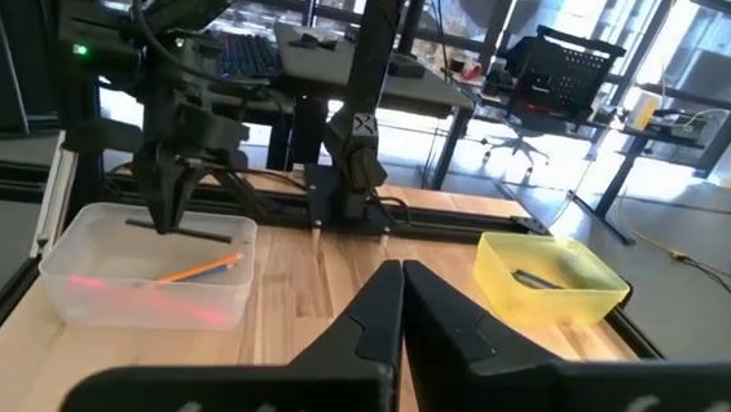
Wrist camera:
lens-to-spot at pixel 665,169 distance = 4.51 metres.
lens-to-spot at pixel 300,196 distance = 0.67 metres.
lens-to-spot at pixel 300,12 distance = 3.09 metres.
